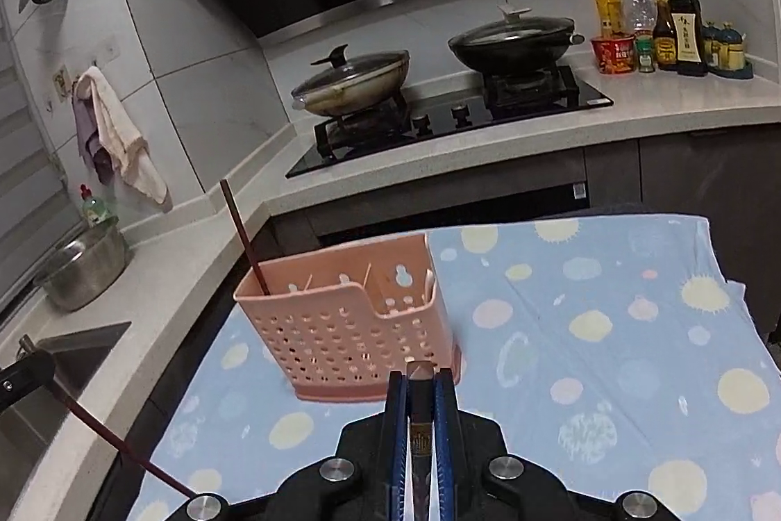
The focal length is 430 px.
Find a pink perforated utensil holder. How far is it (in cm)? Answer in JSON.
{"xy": [348, 315], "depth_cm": 36.3}
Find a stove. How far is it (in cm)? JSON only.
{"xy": [506, 99], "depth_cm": 95.0}
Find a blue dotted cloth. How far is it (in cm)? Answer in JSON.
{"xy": [621, 365], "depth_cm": 37.2}
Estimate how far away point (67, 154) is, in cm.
82.6
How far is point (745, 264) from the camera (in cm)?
88.0
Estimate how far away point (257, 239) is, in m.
0.850
